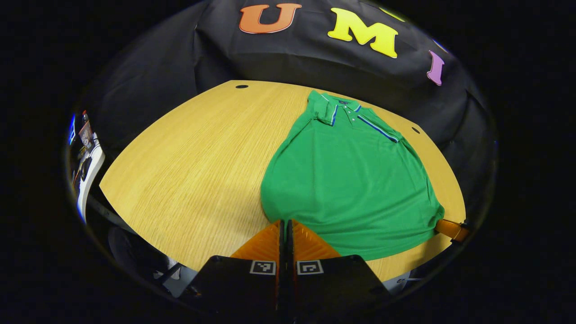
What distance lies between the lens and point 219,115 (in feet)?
1.00

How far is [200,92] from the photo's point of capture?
0.63m

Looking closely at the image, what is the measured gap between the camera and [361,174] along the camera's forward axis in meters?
0.22

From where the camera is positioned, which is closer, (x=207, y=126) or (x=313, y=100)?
(x=207, y=126)

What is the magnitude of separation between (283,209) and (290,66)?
0.68 meters

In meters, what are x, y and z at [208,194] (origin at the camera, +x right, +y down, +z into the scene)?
(-0.105, 0.044, 0.166)

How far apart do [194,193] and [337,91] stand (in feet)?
2.35

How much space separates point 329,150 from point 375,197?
124mm

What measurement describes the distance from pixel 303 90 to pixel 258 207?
0.55m

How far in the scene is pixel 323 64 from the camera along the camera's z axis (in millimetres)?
480

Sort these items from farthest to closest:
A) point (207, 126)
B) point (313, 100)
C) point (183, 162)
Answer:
point (313, 100), point (207, 126), point (183, 162)

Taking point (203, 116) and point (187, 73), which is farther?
point (187, 73)

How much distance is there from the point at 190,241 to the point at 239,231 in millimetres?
67

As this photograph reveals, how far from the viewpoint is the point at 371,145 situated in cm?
28.5

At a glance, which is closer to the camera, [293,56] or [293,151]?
[293,151]

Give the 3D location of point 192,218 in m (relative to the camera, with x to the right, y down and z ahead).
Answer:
(-0.118, 0.076, 0.138)

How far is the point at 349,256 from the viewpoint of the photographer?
2.66 inches

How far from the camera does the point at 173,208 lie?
0.14 m

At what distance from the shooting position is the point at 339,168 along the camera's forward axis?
0.22 meters

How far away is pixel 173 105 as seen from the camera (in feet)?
1.65

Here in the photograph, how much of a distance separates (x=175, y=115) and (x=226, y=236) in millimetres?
396

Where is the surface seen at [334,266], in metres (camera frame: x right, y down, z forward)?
(0.027, 0.067, 0.060)

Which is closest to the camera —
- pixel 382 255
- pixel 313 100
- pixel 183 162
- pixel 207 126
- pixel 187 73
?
pixel 382 255
